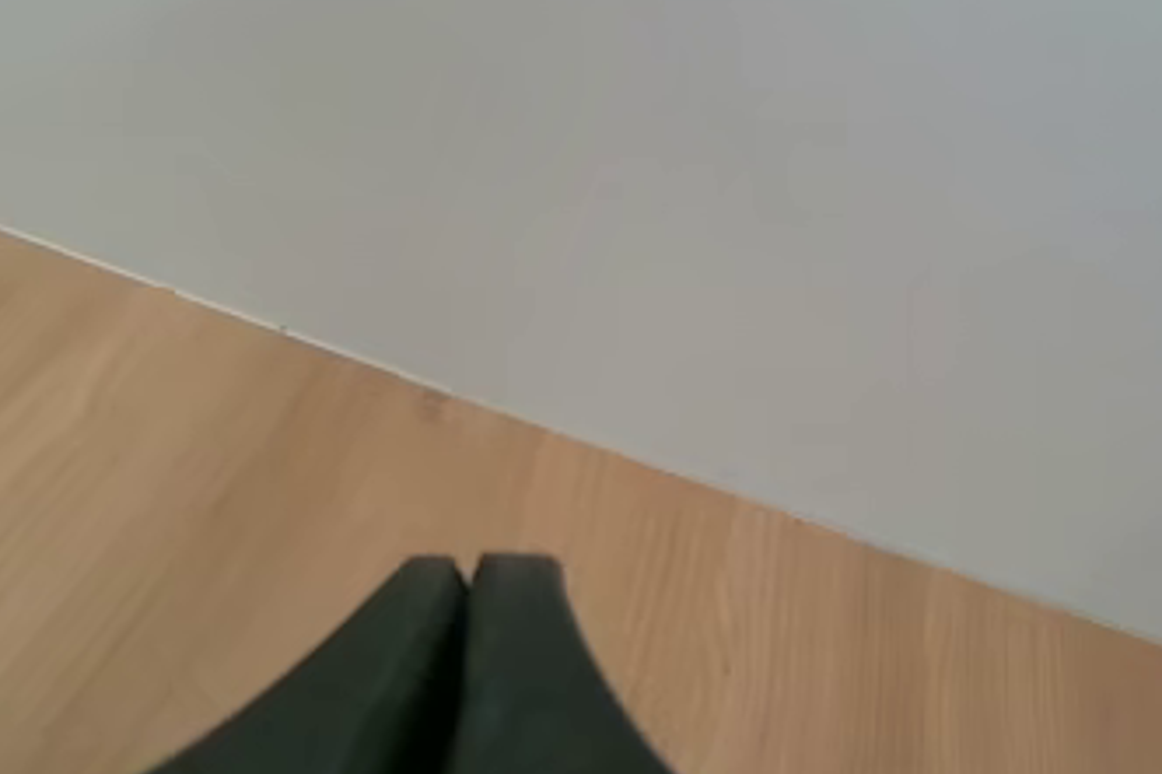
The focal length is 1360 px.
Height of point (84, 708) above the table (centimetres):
0.0
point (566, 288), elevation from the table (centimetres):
6.6
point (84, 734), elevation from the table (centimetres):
0.0
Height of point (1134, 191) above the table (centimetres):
18.1
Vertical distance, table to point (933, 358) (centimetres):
9.1
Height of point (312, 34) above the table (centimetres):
13.4
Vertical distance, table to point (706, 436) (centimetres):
2.1
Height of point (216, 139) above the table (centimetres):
7.8
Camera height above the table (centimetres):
35.8
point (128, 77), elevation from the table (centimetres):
9.1
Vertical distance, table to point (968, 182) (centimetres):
16.3
